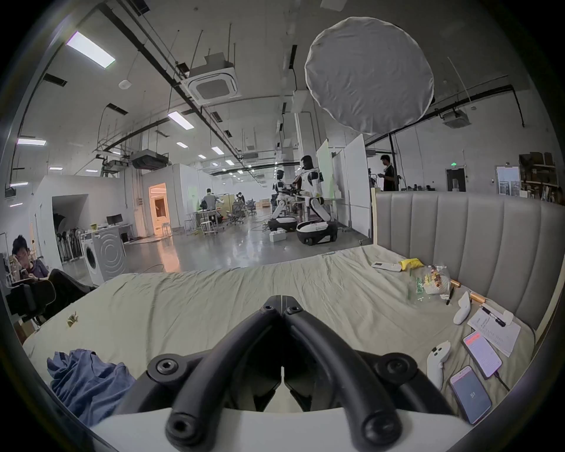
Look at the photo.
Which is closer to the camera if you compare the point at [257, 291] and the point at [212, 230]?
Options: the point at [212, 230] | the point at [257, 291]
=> the point at [257, 291]
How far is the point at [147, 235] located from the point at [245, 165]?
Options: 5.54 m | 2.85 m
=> 5.54 m
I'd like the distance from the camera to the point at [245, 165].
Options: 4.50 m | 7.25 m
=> 7.25 m
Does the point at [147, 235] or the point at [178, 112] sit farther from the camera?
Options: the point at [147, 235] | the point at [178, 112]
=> the point at [147, 235]
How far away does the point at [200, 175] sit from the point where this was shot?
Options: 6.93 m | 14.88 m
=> 6.93 m
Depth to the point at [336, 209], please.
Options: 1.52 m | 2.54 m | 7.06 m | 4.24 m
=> 4.24 m
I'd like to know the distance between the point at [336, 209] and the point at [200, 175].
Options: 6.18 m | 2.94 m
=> 6.18 m
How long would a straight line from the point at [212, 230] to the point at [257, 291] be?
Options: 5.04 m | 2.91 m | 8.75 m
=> 5.04 m
